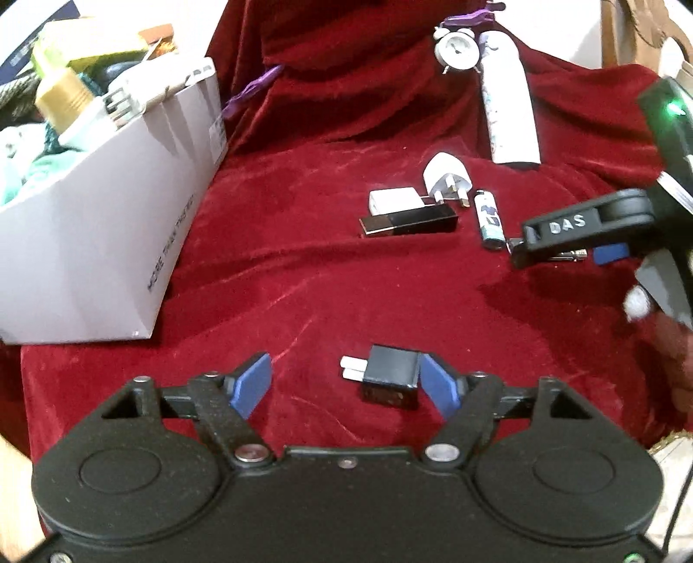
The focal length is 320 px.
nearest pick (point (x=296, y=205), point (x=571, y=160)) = Point (x=296, y=205)
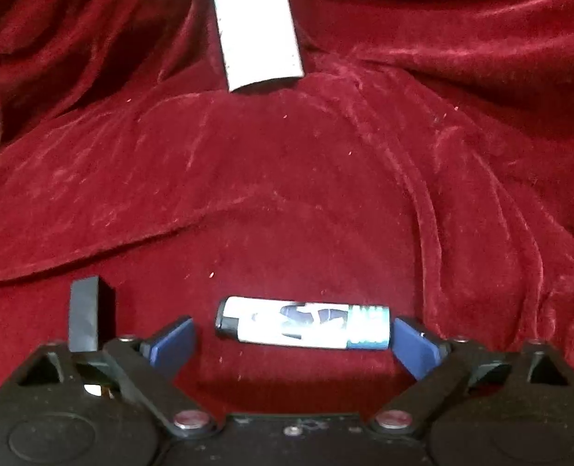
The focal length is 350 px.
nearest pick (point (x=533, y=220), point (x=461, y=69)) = Point (x=533, y=220)
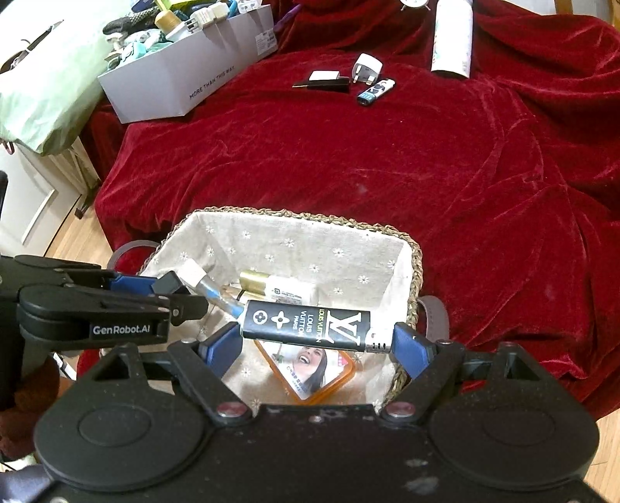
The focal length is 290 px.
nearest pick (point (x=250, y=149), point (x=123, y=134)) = Point (x=250, y=149)
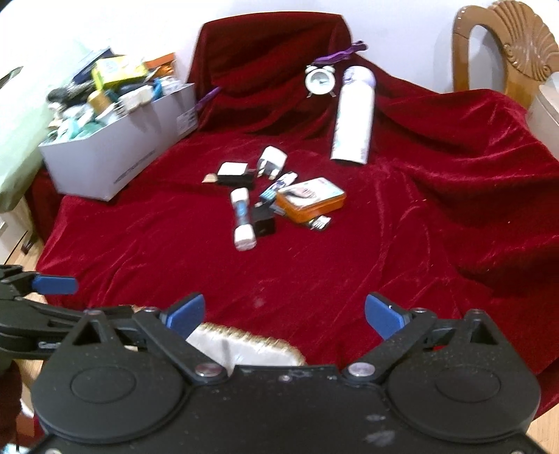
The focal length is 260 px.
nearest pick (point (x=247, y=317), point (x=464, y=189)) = Point (x=247, y=317)
